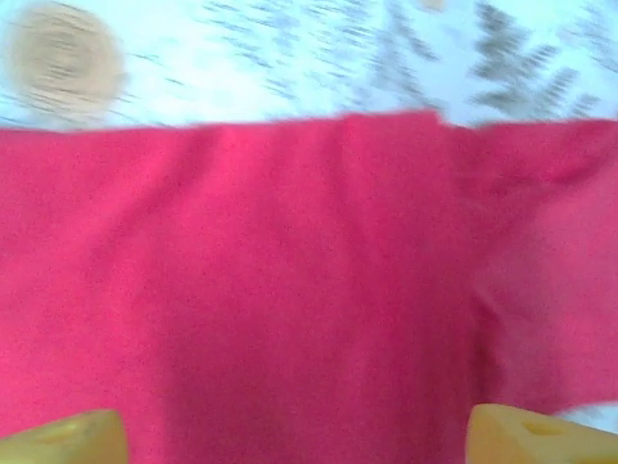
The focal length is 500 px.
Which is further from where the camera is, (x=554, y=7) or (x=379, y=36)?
(x=554, y=7)

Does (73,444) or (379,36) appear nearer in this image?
(73,444)

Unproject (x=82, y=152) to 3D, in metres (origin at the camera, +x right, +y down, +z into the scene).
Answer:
(-0.073, -0.026, 0.160)

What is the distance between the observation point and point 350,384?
19.0 cm

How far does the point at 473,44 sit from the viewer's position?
9.65 inches

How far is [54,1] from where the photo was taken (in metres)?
0.167

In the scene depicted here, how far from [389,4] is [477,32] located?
0.050m

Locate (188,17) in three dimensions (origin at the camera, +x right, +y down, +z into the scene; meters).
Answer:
(-0.045, -0.080, 0.186)

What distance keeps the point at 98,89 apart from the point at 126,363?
9.4 centimetres

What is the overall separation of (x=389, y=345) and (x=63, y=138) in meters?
0.139

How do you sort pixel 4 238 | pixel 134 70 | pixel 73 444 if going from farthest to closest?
1. pixel 134 70
2. pixel 4 238
3. pixel 73 444

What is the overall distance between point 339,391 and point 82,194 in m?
0.114

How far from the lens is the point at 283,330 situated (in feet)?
0.589

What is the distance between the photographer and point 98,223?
0.156 m

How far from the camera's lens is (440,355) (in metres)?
0.206

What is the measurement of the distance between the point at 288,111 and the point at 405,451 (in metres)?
0.144

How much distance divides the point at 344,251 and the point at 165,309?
0.073m

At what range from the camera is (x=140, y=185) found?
0.535ft

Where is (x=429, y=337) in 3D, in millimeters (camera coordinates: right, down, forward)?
(49, 43, 205)

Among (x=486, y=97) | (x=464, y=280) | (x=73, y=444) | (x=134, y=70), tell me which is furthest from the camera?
(x=486, y=97)

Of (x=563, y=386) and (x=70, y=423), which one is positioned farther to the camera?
(x=563, y=386)

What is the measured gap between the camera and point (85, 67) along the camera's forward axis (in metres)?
0.171

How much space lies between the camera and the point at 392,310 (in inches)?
7.88
